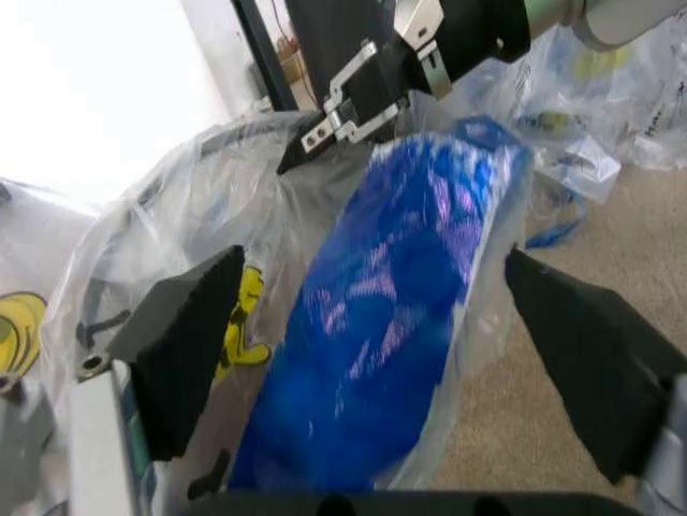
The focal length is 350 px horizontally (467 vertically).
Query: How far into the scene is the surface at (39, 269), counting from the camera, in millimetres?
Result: 340
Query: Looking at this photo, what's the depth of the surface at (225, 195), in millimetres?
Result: 267
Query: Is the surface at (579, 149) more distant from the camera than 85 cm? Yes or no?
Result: no
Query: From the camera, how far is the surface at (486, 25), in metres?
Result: 0.220
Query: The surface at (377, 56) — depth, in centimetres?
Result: 22.8
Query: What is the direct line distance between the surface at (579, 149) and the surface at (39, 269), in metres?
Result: 0.773
